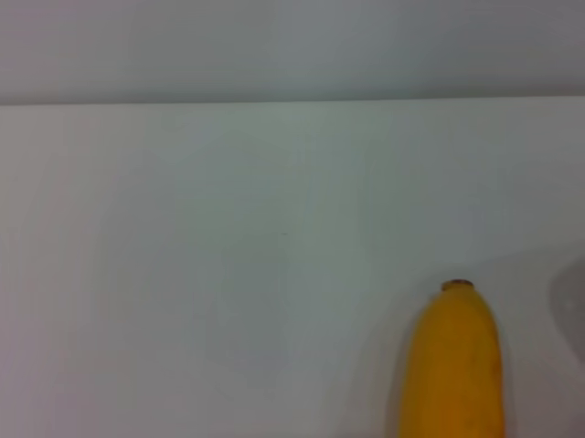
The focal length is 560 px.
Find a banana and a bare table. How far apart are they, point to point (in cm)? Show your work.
Banana: pixel (455, 366), depth ≈ 24.9 cm
Bare table: pixel (183, 274), depth ≈ 31.2 cm
Gap in the image plane ≈ 13.7 cm
Depth gap = 31.2 - 24.9 = 6.3 cm
Total distance = √(gap in the image plane² + depth gap²) = √(13.7² + 6.3²) = 15.1 cm
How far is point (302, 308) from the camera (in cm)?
30.0
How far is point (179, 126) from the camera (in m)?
0.394
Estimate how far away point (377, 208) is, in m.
0.348
